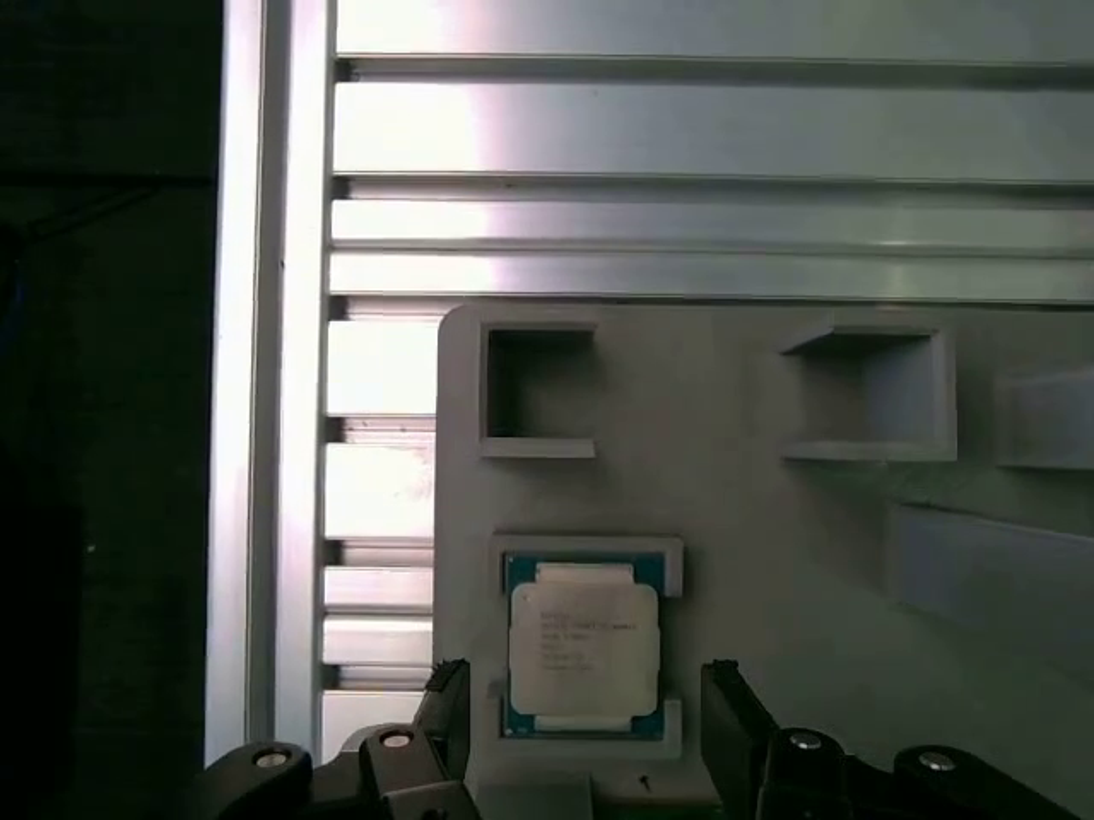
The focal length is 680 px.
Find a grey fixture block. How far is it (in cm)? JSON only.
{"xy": [879, 397], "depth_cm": 20.3}
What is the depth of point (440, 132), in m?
0.22
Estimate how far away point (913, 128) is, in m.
0.22
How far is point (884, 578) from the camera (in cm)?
21.0
